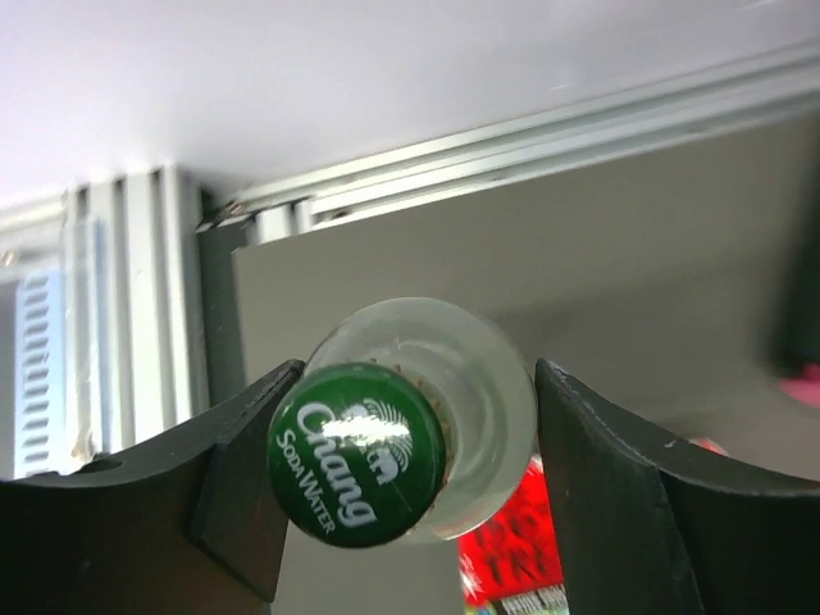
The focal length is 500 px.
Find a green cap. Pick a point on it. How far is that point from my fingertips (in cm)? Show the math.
Where the fingertips would meet: pixel (419, 372), depth ≈ 14.9 cm
Green cap: pixel (356, 454), depth ≈ 6.9 cm
Forward = object depth - fingertip depth = 6.9 - 14.9 = -8.0 cm
Right of the fingertips ≈ -0.9 cm
Down from the fingertips ≈ 0.1 cm
Total distance = sqrt(forward^2 + right^2 + down^2) = sqrt((-8.0)^2 + (-0.9)^2 + 0.1^2) = 8.1 cm
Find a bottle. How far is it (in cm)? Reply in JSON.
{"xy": [402, 436], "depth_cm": 6.9}
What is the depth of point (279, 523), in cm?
11.9
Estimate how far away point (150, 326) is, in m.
0.332
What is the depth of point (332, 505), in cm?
7.0
